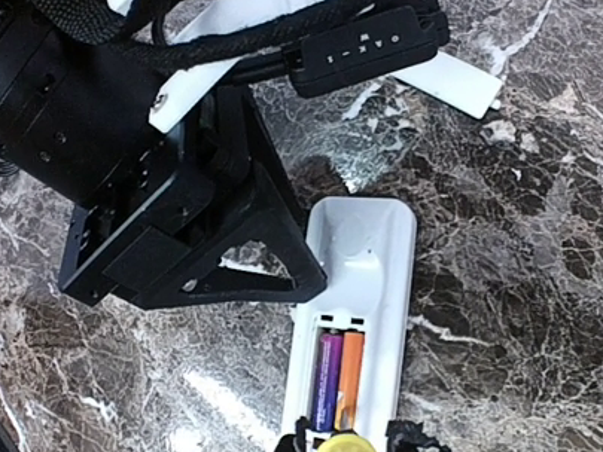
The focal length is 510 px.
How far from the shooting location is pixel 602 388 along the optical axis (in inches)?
7.17

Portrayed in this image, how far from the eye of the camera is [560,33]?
221 millimetres

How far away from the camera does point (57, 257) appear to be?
315mm

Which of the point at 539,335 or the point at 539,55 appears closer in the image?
the point at 539,335

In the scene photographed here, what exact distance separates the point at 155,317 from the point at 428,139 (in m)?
0.173

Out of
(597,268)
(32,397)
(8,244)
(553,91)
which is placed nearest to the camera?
(597,268)

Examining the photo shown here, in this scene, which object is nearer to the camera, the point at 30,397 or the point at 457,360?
the point at 457,360

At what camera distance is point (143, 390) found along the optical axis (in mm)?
267

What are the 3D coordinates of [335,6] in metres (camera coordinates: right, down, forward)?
(0.007, -0.051, 0.111)

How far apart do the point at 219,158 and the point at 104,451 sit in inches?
8.46

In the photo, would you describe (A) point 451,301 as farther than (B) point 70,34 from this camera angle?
Yes

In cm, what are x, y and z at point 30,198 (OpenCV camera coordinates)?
(-20.0, -1.8, 34.1)

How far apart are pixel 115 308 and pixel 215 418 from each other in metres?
0.090

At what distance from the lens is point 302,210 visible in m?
0.237

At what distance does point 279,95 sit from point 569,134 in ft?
0.504

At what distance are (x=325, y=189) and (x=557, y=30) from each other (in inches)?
5.72

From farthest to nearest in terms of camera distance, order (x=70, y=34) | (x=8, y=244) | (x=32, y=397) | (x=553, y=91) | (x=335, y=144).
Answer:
1. (x=8, y=244)
2. (x=32, y=397)
3. (x=335, y=144)
4. (x=553, y=91)
5. (x=70, y=34)

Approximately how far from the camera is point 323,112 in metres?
0.262

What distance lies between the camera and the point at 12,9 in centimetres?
11.7

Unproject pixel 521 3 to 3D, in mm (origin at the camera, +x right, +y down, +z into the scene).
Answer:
(115, -117, 233)

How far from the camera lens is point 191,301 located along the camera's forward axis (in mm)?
183

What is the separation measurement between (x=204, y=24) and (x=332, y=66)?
46mm

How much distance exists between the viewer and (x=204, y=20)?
159 mm
